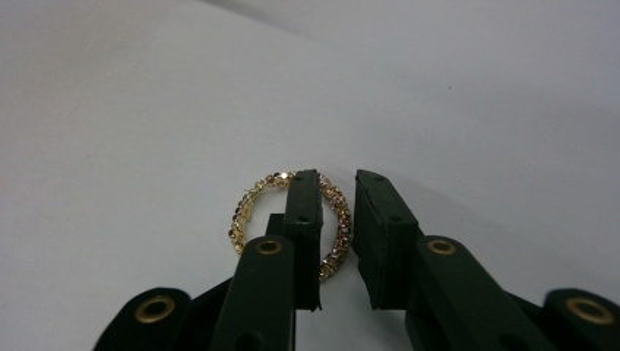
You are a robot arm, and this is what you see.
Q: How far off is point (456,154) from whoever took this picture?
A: 125 millimeters.
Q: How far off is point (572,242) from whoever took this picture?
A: 104 millimeters.
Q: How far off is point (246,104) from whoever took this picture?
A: 154 millimeters.
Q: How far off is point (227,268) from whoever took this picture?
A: 118 millimeters.
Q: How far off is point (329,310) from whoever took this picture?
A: 106 millimeters.
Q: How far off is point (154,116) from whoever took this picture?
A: 161 millimeters.
